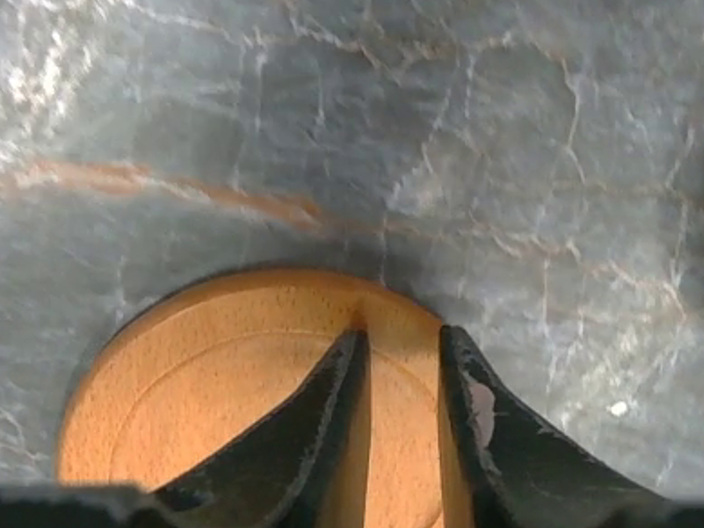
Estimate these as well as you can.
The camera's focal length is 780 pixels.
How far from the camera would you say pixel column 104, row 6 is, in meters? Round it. About 0.13 m from the camera.
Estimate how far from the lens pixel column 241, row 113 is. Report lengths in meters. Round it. Depth: 0.14 m.
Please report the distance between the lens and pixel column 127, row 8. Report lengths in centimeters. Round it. Looks like 13 cm.
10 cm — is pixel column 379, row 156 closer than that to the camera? No
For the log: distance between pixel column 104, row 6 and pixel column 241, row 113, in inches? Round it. 1 in or so.
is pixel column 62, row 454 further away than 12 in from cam No
